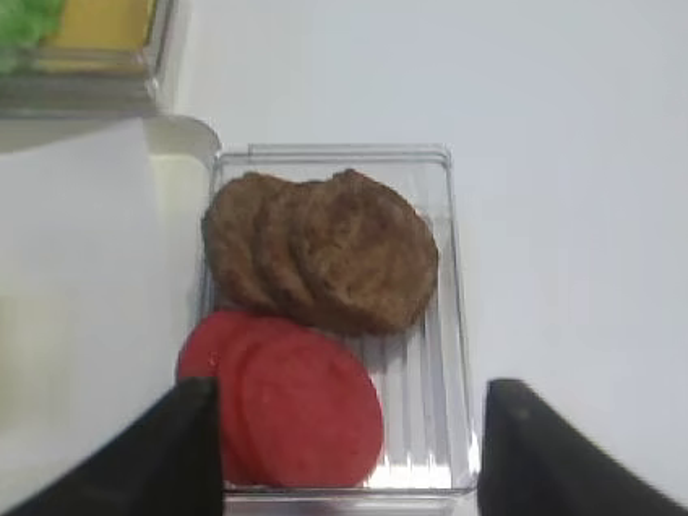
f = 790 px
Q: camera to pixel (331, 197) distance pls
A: 42.0 cm.
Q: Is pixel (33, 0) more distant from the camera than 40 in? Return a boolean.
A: False
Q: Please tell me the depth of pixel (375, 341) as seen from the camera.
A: 43.6 cm.
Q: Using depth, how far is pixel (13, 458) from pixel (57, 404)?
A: 3.3 cm.
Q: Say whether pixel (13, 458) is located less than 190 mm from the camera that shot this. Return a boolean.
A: False
